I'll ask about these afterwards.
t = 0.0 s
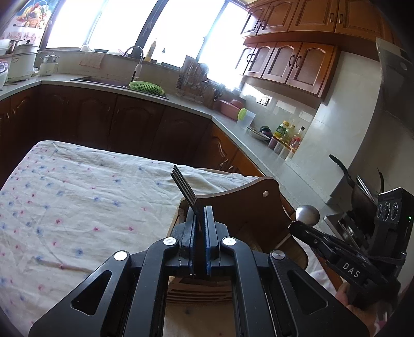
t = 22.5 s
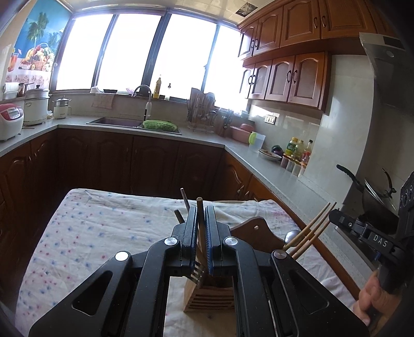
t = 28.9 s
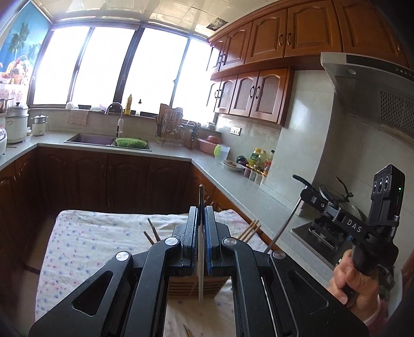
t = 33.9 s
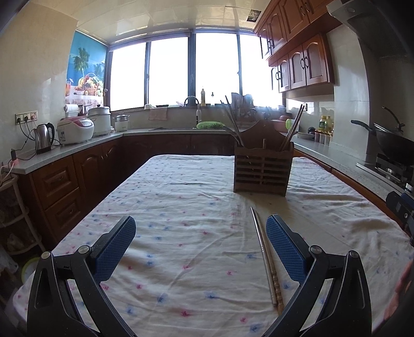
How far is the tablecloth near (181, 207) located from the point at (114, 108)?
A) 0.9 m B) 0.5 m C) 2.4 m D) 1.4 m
C)
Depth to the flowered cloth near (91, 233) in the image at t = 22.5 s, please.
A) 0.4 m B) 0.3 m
B)
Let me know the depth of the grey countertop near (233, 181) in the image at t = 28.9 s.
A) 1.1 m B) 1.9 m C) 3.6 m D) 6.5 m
A)
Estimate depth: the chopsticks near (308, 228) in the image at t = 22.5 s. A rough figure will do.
0.2 m
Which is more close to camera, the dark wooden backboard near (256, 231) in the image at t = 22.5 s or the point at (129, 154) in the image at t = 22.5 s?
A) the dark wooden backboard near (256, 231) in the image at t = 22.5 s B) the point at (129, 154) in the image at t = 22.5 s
A)
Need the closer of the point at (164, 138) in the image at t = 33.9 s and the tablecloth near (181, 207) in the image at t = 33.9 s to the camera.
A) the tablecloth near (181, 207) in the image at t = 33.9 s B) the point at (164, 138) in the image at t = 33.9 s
A)
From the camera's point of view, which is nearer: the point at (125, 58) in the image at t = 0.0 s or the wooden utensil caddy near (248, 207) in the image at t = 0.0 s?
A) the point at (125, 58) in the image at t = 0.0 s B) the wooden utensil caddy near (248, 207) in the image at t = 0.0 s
B)
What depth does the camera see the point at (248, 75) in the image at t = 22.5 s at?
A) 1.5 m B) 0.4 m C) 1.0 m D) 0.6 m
A)
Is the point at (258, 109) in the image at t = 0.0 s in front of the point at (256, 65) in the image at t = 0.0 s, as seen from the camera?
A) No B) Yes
A)
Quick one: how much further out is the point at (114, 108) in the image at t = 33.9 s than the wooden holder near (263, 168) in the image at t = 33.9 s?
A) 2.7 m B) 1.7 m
B)
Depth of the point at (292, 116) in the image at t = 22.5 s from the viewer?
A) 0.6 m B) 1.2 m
B)
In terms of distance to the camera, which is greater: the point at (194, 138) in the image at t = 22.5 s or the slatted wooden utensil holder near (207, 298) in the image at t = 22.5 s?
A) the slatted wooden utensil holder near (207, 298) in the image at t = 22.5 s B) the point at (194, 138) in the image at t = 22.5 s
B)
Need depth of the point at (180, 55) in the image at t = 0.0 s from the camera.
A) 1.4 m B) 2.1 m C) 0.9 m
A)
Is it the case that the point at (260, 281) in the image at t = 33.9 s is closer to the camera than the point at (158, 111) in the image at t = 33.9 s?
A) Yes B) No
A)
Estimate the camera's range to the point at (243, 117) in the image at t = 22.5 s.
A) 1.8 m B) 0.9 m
A)
